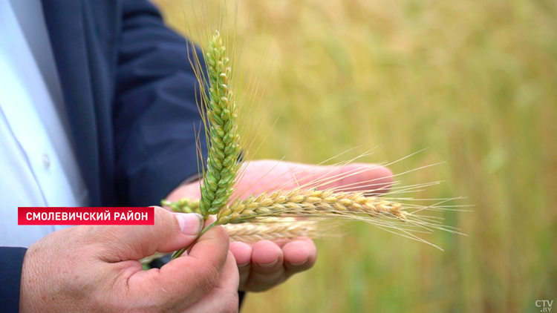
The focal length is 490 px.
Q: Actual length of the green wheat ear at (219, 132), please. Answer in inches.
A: 4.3 in
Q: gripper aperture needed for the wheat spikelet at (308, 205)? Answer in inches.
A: 0.6 in
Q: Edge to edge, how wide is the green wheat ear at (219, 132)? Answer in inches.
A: 0.8 in
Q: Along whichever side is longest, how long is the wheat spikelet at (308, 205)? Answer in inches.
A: 4.5 in
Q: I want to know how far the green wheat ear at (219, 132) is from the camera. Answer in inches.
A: 11.8 in
